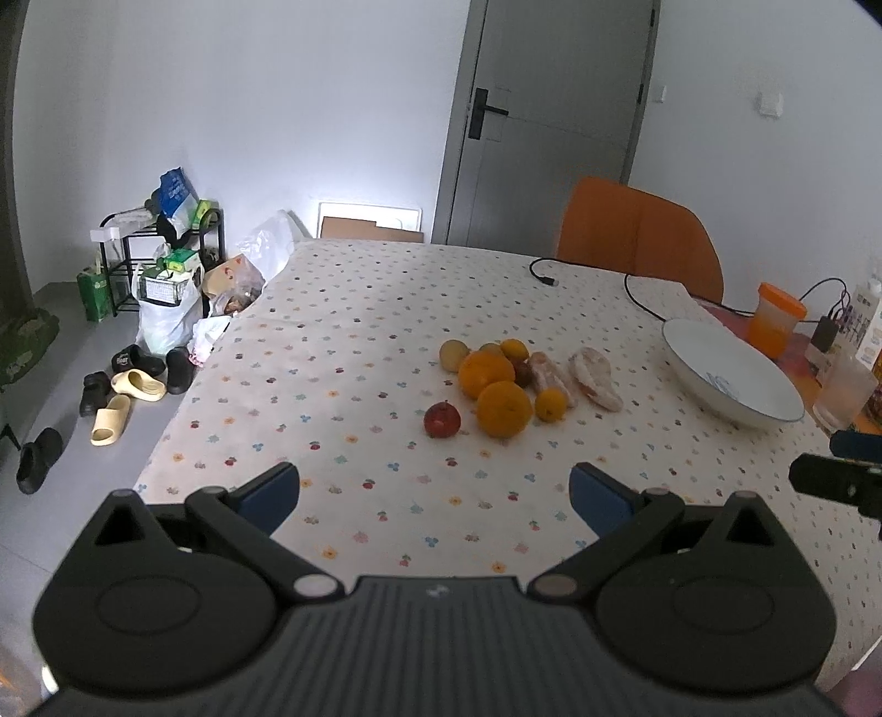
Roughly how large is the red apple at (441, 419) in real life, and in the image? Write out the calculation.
Actual span ~ 2.5 cm
Endpoints: (424, 419), (461, 419)
Span in pixels = 461 - 424 = 37 px
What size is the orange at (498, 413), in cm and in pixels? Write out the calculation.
Actual span ~ 3.9 cm
Endpoints: (483, 429), (523, 390)
Span in pixels = sqrt((523 - 483)**2 + (429 - 390)**2) = 56 px
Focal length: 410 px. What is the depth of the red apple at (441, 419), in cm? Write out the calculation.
Distance = focal length * actual span / span in pixels = 410 * 2.5 / 37 = 27.7 cm
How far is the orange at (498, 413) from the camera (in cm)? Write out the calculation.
Distance = focal length * actual span / span in pixels = 410 * 3.9 / 56 = 28.6 cm
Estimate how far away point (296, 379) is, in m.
0.31
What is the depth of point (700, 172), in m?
1.17
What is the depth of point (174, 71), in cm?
117.8
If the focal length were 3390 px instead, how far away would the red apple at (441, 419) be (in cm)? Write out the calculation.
Distance = focal length * actual span / span in pixels = 3390 * 2.5 / 37 = 229.1 cm
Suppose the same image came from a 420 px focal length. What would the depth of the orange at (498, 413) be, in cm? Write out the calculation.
Distance = focal length * actual span / span in pixels = 420 * 3.9 / 56 = 29.2 cm
